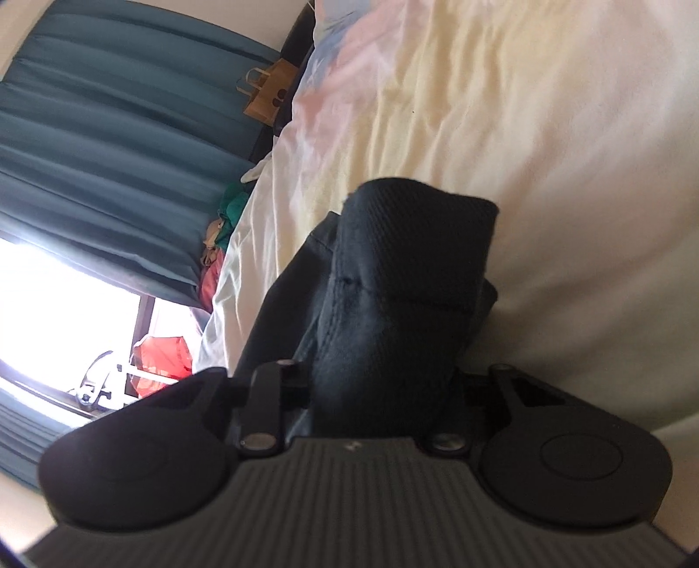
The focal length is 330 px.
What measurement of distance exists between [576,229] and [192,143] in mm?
1671

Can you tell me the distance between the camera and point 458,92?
0.18 metres

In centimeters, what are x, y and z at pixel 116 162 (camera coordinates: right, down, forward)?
(-119.8, -54.8, 123.6)

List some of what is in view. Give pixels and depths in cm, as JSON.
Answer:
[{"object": "pastel bedsheet", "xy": [502, 109], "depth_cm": 14.6}]

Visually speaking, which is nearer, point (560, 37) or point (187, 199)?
point (560, 37)

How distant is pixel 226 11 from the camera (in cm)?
120.0

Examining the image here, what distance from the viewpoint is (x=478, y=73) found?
0.550 feet

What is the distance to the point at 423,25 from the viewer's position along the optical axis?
233 millimetres

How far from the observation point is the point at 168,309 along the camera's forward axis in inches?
55.09

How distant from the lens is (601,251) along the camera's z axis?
0.288 ft

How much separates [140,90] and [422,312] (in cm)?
190.1

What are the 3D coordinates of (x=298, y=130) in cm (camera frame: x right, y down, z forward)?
(-9.5, -23.3, 49.8)

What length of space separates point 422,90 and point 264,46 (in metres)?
1.81

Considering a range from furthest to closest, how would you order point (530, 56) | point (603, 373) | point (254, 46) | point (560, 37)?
point (254, 46)
point (530, 56)
point (560, 37)
point (603, 373)

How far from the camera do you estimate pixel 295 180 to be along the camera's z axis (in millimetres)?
422

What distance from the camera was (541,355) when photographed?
100 millimetres

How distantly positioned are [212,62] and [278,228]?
1.63 meters

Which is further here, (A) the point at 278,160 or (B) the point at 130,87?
(B) the point at 130,87
